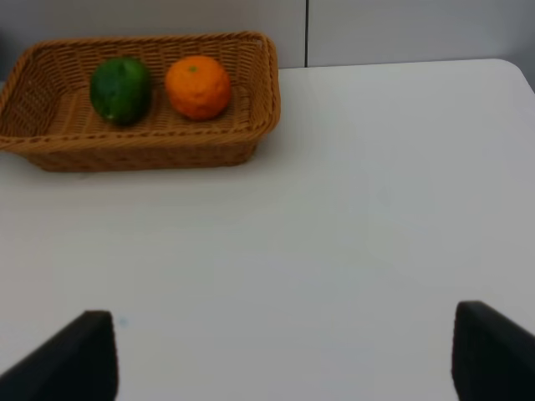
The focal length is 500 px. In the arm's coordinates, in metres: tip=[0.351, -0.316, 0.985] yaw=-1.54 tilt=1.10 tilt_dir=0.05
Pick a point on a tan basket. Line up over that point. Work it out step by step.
Tan basket: pixel (143, 150)
Where the gripper would land: below the picture
Offset right in the picture ~ -0.139 m
Offset up in the picture ~ 0.318 m
Picture right, in the arm's axes = (cos(yaw), sin(yaw)) = (cos(-1.54), sin(-1.54)) = (0.031, -1.000)
Picture up, in the arm's axes = (-sin(yaw), cos(yaw)) = (1.000, 0.031)
Move = offset right * picture right + offset up * picture up = -0.139 * (0.031, -1.000) + 0.318 * (1.000, 0.031) = (0.314, 0.149) m
New position = tip + move = (0.351, -0.316) + (0.314, 0.149) = (0.665, -0.167) m
Distance to move = sqrt(0.314**2 + 0.149**2) = 0.348 m
Lined up before the move (within 0.02 m)? 0.348 >= 0.02, so no
